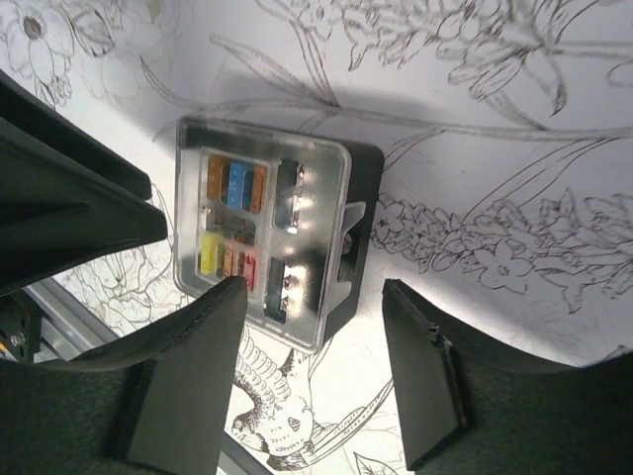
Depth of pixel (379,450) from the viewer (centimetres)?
~19.6 cm.
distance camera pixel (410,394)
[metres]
~0.106 m.
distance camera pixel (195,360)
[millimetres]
~89 mm.
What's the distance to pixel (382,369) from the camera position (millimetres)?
~186 mm.
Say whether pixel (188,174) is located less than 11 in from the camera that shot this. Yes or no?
Yes.
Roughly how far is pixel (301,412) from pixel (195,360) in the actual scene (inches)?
~5.8 in.
